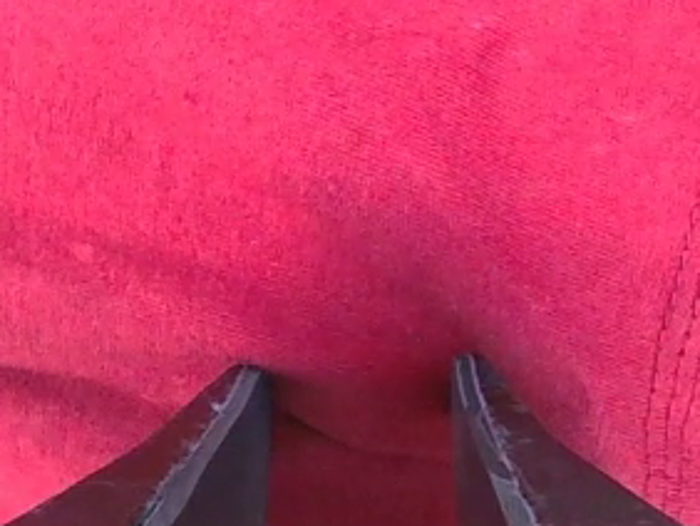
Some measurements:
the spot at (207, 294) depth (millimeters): 146
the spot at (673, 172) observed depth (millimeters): 139
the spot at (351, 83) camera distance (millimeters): 137
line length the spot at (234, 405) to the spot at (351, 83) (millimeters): 47
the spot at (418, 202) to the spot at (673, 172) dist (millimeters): 37
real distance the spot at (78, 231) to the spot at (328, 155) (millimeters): 38
